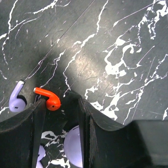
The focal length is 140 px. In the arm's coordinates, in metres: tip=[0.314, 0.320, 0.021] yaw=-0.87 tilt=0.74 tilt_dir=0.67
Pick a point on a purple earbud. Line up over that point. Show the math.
Purple earbud: at (17, 100)
Where the gripper would land: (61, 99)
Error right in the image ≈ -0.046 m
Error up in the image ≈ 0.003 m
Image right, in the arm's axes = (cos(yaw), sin(yaw)) = (cos(-0.87), sin(-0.87)) = (0.645, -0.764)
Image up, in the arm's axes = (-sin(yaw), cos(yaw)) = (0.764, 0.645)
Move = error right * image right + error up * image up = -0.046 * (0.645, -0.764) + 0.003 * (0.764, 0.645) = (-0.027, 0.037) m
Target = tip + move = (0.314, 0.320) + (-0.027, 0.037) = (0.287, 0.357) m
Length of the move = sqrt((-0.027)^2 + 0.037^2) = 0.046 m
Already lined up (within 0.02 m)? 0.046 >= 0.02, so no
